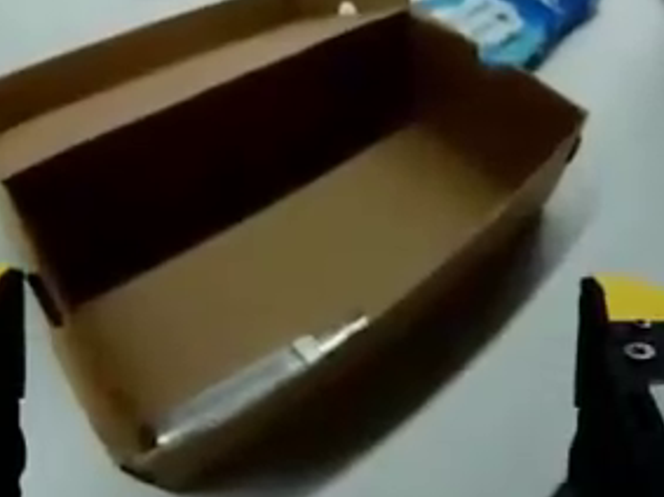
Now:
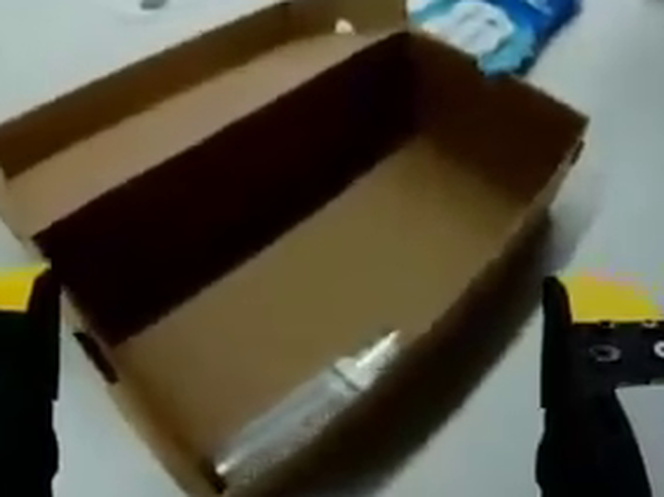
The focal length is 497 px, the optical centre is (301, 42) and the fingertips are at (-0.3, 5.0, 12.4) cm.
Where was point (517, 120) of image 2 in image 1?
[515, 111]
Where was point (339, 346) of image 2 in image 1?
[308, 322]
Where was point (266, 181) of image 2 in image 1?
[250, 151]
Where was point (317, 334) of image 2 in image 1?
[287, 308]
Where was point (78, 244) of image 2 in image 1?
[53, 195]
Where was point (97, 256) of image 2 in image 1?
[72, 210]
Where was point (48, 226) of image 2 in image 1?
[22, 170]
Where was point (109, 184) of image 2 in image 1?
[89, 135]
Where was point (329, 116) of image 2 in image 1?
[320, 91]
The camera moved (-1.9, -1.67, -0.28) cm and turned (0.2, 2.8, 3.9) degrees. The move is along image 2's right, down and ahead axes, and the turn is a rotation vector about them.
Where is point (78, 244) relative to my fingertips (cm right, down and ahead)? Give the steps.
In image 1: (53, 195)
Lens distortion: noticeable, but triangulation still works here
Corrected for the turn = (53, 195) rotated by (-0.2, -2.8, -3.9) degrees = (33, 219)
Shift in x = 33 − 78 = -45 px
Pixels from centre = 33 − 301 = -268 px
Depth = (focal length × move right − pixels from centre × move ahead) ÷ shift = (497 × (-1.9) − (-268) × (-0.28)) ÷ (-45) = (-944.3 − 75.04) ÷ (-45) = -1019.34 ÷ (-45) = 22.7 cm
Right of the camera ≈ -11.7 cm
Down from the camera ≈ 10.7 cm
From the fingertips = (right, down, depth) − fingertips = (-11.7, 10.7, 22.7) − (-0.3, 5.0, 12.4) = (-11.4, 5.7, 10.3) cm
Is that point where the fingertips would close? no
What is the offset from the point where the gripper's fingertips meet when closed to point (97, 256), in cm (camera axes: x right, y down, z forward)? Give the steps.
In image 1: (72, 210)
Lens distortion: noticeable, but triangulation still works here
Corrected for the turn = (72, 210) rotated by (-0.2, -2.8, -3.9) degrees = (54, 232)
Shift in x = 54 − 97 = -43 px
Pixels from centre = 54 − 301 = -247 px
Depth = (focal length × move right − pixels from centre × move ahead) ÷ shift = (497 × (-1.9) − (-247) × (-0.28)) ÷ (-43) = (-944.3 − 69.16) ÷ (-43) = -1013.46 ÷ (-43) = 23.6 cm
Right of the camera ≈ -11.1 cm
Down from the camera ≈ 11.6 cm
From the fingertips = (right, down, depth) − fingertips = (-11.1, 11.6, 23.6) − (-0.3, 5.0, 12.4) = (-10.8, 6.6, 11.2) cm
Is that point where the fingertips would close? no
